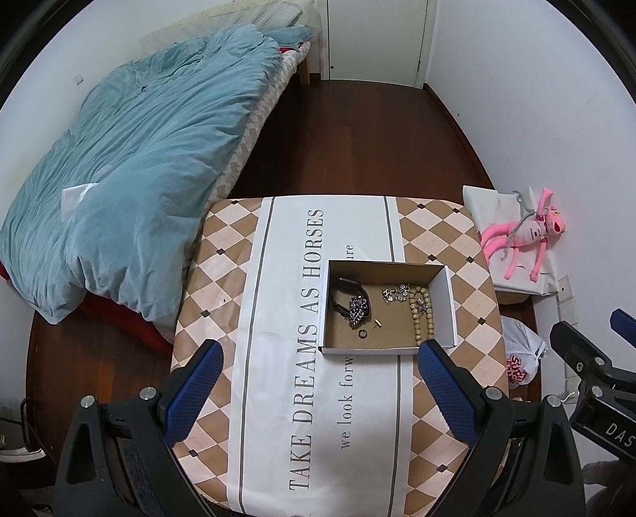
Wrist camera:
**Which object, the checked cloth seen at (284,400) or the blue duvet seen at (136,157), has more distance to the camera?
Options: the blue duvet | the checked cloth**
the blue duvet

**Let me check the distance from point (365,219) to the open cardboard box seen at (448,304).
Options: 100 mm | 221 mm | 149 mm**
221 mm

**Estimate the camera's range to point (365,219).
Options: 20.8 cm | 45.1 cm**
45.1 cm

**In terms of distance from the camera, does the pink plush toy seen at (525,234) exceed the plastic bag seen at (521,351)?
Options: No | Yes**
Yes

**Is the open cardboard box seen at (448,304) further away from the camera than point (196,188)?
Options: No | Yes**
No

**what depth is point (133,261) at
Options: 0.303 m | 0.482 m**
0.303 m

